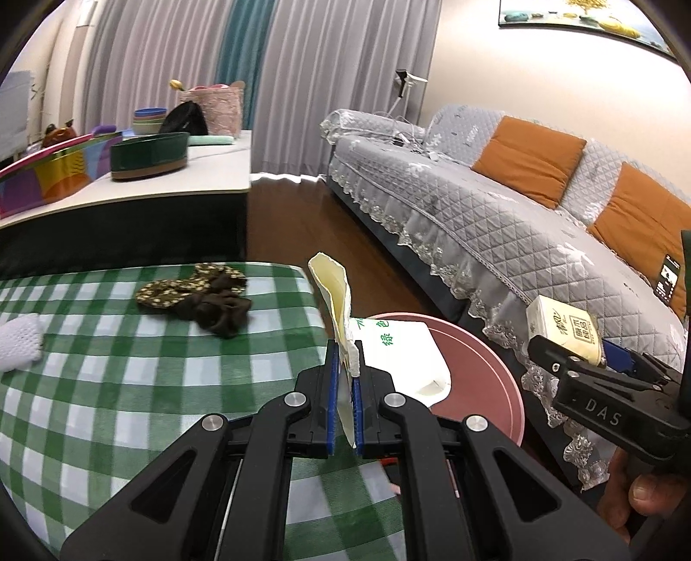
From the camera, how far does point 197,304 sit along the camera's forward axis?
0.730ft

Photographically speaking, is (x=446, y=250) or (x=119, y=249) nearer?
(x=119, y=249)

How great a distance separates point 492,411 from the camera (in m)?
0.29

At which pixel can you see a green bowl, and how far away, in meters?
(148, 156), 0.273 meters

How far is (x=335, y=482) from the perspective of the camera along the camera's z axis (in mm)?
140

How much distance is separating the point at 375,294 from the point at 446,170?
0.52 meters

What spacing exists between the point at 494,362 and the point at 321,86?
2.13 m

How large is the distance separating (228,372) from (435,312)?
75.1 cm

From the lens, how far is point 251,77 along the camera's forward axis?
1416 millimetres

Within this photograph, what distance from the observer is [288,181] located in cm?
192.1

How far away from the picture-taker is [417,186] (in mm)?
802

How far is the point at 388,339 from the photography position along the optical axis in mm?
194

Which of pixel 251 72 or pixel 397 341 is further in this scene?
pixel 251 72

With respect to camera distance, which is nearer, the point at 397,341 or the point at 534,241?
the point at 397,341

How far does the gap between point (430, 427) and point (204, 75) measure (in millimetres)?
2213

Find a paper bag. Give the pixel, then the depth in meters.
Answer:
(400,358), 0.183 meters

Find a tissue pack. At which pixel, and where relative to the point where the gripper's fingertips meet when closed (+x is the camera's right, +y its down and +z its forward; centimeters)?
[563, 330], offset (15.7, 0.1, 1.0)

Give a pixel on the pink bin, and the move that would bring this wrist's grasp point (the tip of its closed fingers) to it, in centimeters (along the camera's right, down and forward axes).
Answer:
(496, 388), offset (20.3, 10.9, 16.5)

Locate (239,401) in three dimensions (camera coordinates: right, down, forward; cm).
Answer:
(-8.1, 9.3, 17.8)

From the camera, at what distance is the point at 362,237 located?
124.6cm

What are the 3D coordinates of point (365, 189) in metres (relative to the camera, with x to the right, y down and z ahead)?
(0.089, -0.417, 1.152)
